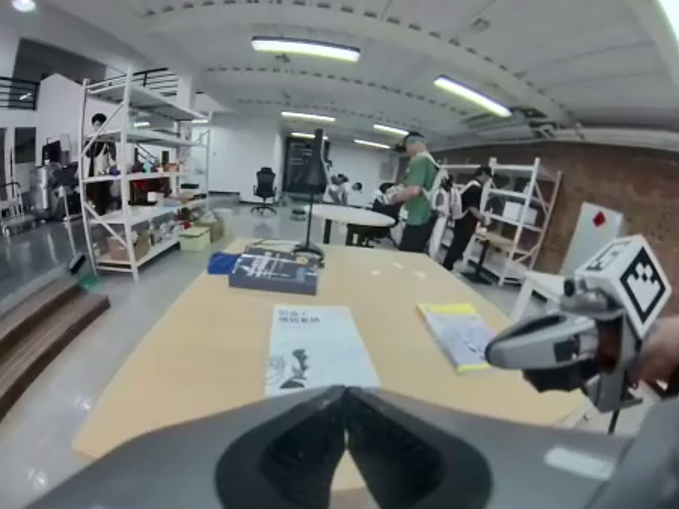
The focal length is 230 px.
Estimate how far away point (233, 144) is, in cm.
528.3
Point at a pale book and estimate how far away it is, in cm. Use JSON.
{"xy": [317, 348], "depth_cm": 43.7}
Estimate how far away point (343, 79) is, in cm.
312.2
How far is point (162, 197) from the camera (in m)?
2.36
